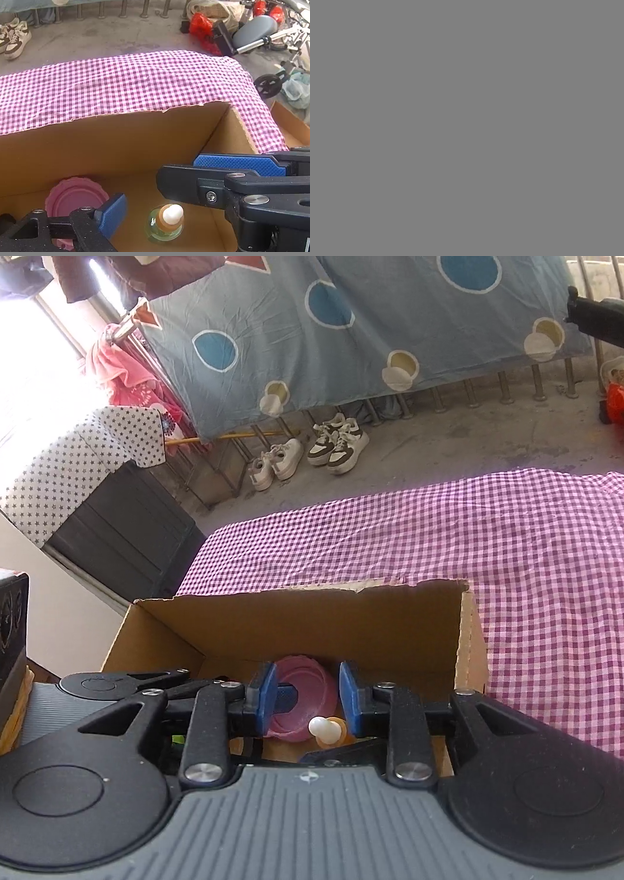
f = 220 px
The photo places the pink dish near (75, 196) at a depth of 20.7 cm.
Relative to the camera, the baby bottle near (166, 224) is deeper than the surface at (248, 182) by 7.1 cm.
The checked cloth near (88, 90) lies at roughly 31.4 cm from the camera.
